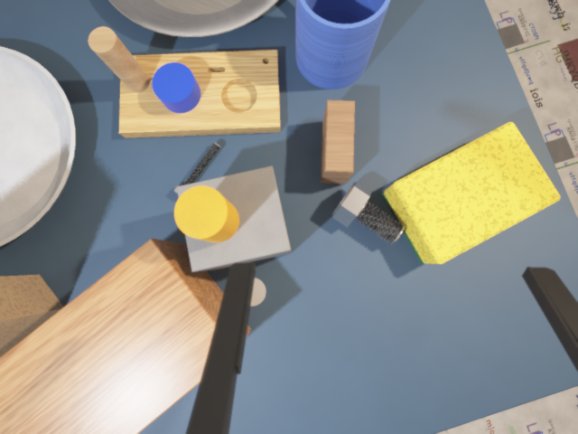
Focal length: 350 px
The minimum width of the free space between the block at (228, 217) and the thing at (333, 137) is 37 millimetres.
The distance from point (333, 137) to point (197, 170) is 117 millimetres.
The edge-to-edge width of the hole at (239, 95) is 31 millimetres.
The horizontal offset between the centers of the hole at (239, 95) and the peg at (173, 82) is 50 millimetres.
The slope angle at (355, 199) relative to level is 0 degrees.
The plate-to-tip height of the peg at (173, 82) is 21 millimetres.
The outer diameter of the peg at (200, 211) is 28 millimetres.
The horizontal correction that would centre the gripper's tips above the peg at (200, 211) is 86 millimetres.
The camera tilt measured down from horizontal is 83 degrees.
